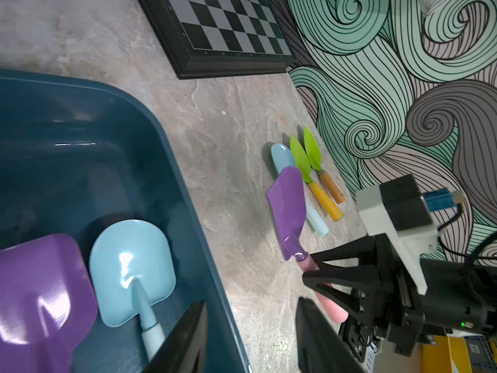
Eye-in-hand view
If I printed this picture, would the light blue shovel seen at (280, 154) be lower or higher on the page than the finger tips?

In the picture, the light blue shovel seen at (280, 154) appears higher than the finger tips.

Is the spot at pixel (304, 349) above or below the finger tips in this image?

In the image, the spot at pixel (304, 349) is below the finger tips.

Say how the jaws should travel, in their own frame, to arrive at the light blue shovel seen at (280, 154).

The gripper should go 5.8 centimetres to the right, 4.2 centimetres down and 33.0 centimetres forward.

